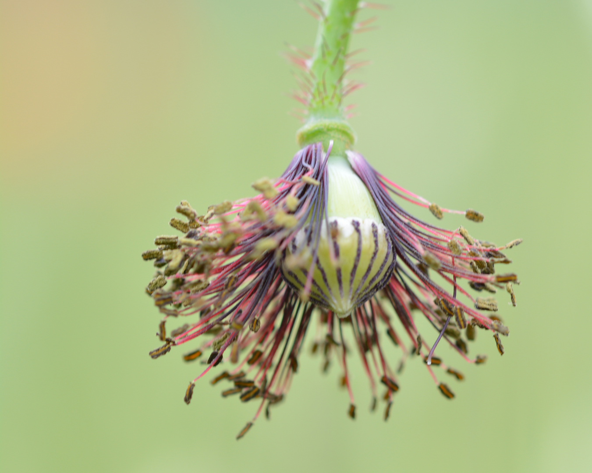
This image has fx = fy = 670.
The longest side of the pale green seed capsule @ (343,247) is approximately 10 mm.
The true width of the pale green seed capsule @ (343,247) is 7 mm.
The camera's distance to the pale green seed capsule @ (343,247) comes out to 47 mm.
